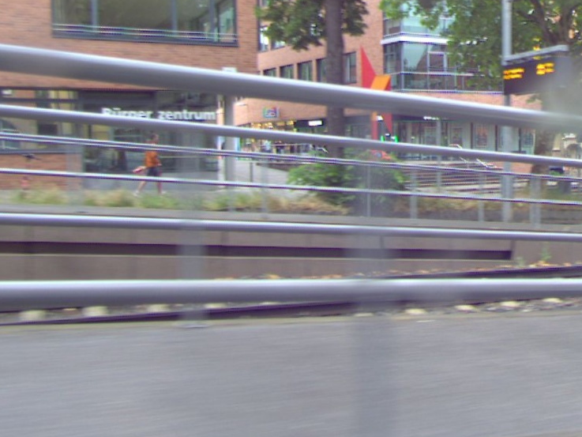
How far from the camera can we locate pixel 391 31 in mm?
44920

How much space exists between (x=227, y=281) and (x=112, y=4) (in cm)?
2525

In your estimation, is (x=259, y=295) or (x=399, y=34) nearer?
(x=259, y=295)

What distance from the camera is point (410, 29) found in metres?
44.8

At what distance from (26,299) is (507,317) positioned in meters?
5.28

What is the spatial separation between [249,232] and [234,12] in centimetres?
1861

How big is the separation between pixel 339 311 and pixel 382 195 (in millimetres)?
6865

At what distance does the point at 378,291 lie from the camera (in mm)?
9041

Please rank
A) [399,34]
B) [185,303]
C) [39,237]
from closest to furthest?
[185,303]
[39,237]
[399,34]

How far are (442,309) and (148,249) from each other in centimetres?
420

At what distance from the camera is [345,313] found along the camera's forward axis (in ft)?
27.2

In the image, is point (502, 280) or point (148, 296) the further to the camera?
point (502, 280)

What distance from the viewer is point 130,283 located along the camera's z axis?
412 inches

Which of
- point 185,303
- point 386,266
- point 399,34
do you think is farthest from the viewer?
point 399,34

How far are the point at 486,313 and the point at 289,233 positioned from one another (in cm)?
370

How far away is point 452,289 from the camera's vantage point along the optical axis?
9.23 m

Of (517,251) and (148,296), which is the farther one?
(517,251)

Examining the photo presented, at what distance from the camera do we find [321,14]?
18.8 metres

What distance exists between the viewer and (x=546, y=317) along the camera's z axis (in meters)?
7.74

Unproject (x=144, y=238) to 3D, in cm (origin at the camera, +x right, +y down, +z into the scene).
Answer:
(-188, 25, 1080)

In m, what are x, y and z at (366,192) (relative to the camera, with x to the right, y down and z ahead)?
(0.18, -0.06, 1.82)

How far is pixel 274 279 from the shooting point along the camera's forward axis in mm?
10178

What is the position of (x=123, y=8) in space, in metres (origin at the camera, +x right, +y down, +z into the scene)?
(-6.84, -8.48, 34.01)
